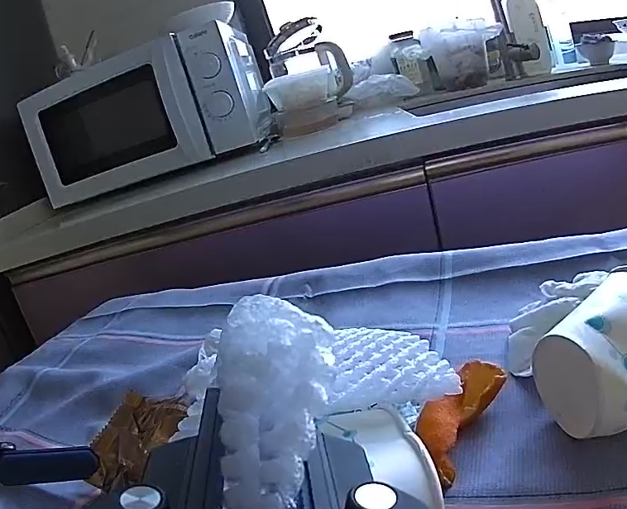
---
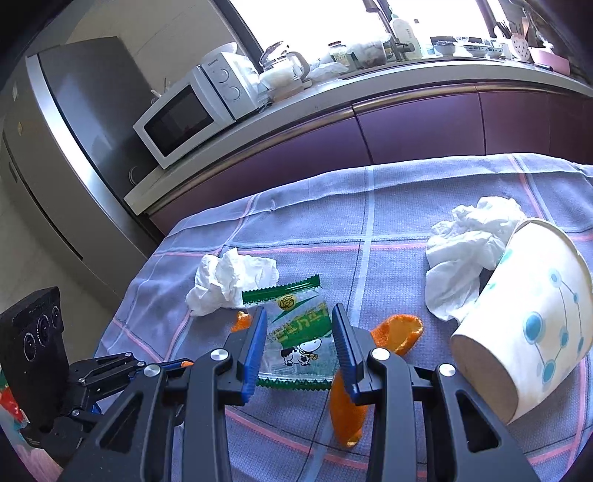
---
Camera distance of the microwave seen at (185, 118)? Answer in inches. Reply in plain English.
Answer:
Depth: 23.7 inches.
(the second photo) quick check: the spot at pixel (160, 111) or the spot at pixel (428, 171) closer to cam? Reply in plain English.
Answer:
It's the spot at pixel (428, 171).
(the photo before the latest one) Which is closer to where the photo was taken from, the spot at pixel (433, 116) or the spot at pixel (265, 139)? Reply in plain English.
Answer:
The spot at pixel (433, 116), I think.
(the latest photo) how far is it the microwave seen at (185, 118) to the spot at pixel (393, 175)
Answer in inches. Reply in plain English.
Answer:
About 29.0 inches apart.
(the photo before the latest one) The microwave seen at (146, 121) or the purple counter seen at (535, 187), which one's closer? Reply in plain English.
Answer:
The purple counter is closer to the camera.
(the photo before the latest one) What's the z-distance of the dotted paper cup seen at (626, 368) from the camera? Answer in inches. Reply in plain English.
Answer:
The depth is 7.2 inches.
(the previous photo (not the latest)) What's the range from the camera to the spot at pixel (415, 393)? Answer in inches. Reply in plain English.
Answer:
It's roughly 7.9 inches from the lens.
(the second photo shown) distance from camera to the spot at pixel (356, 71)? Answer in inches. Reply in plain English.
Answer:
Approximately 26.5 inches.
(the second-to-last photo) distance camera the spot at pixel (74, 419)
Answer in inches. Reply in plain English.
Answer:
The depth is 12.9 inches.
